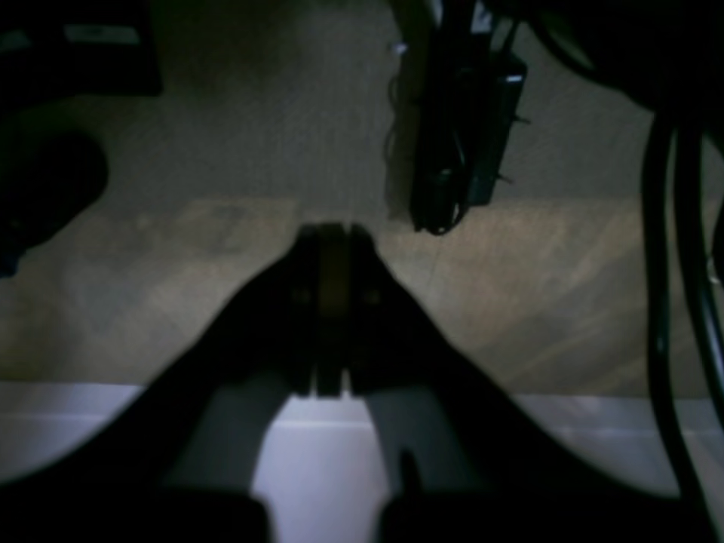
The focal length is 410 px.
From the camera's point of view, is the surface at (193,258) or the surface at (418,122) farther away? Reply in plain English. Comparing the surface at (418,122) with the surface at (193,258), the object at greater depth is the surface at (193,258).
How far away from the viewer does the dark shoe seen at (51,181) sit? Reply in plain English. From the viewpoint of this photo, the dark shoe seen at (51,181) is 53.4 cm away.
Measured from the camera, is the surface at (335,106) farther than the surface at (596,246)? Answer yes or no. No.
